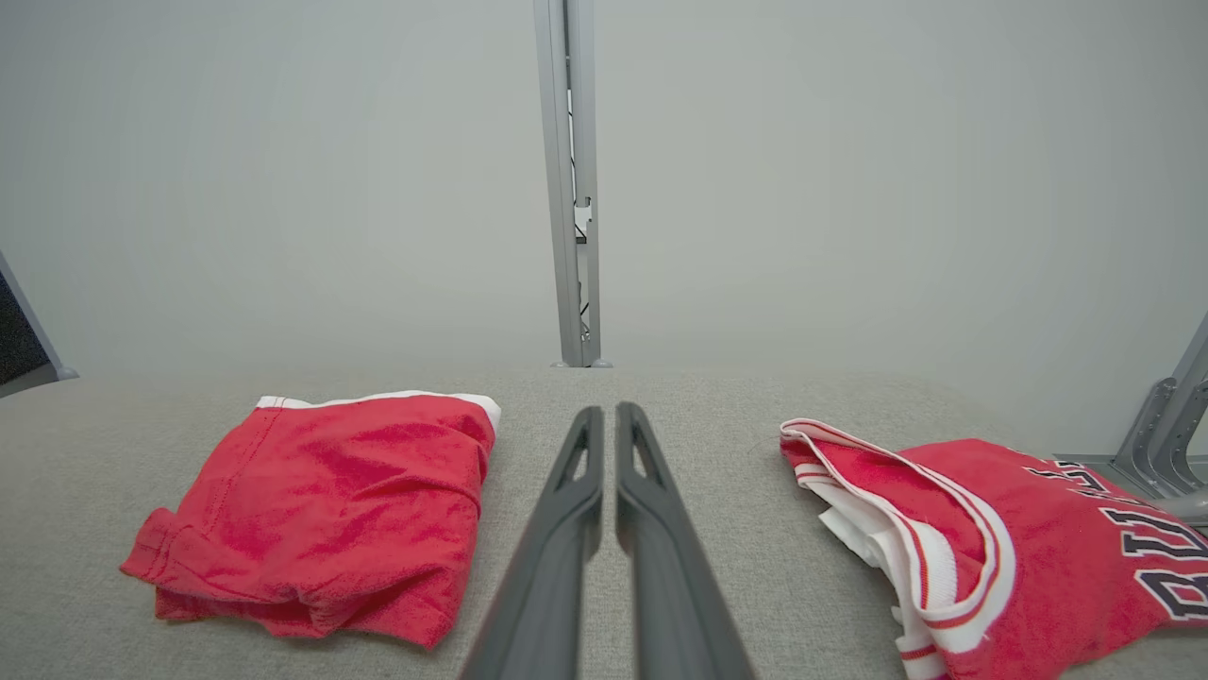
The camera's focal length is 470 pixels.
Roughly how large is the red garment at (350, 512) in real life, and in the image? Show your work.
Actual size: about 16.2 cm
Endpoints: (183, 498), (477, 524)
Apparent size = sqrt((477 - 183)^2 + (524 - 498)^2) = 295 px
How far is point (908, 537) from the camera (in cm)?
20.6
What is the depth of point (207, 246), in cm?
77.0
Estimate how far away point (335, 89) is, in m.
0.67
